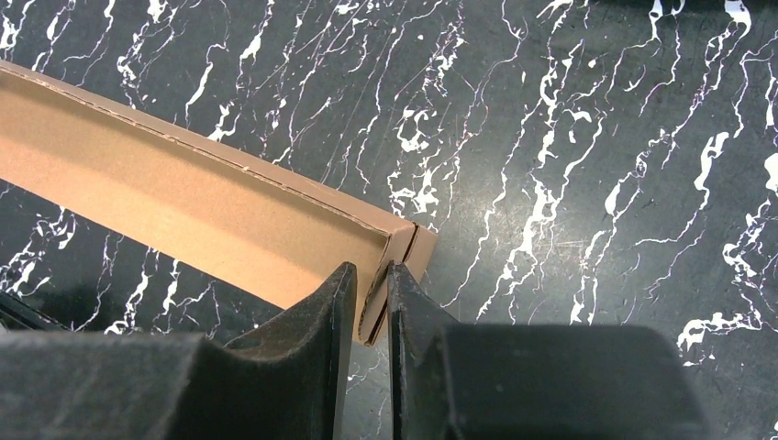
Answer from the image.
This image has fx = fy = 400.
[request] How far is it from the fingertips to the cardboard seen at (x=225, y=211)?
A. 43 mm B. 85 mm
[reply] B
